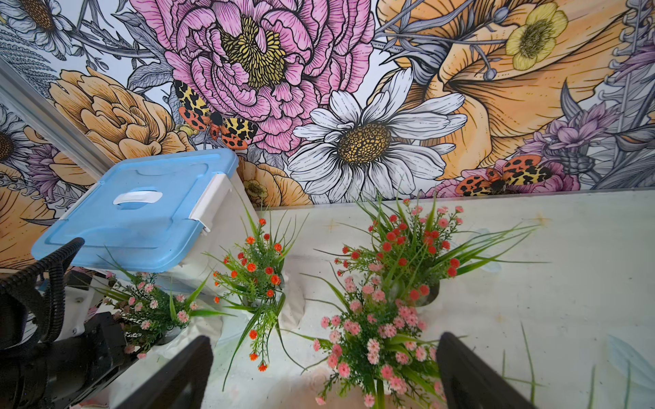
how much sideways and how much vertical for the gripper to target the large pink plant at (264, 56)
a: left by 3.5 inches and down by 5.2 inches
b: right by 3.5 inches and up by 5.2 inches
c: right by 3.5 inches and down by 5.2 inches
d: left by 3.5 inches and up by 5.2 inches
d
what depth is the large pink plant at (264, 56) at
a: 13.6 inches
b: 7.6 inches
a
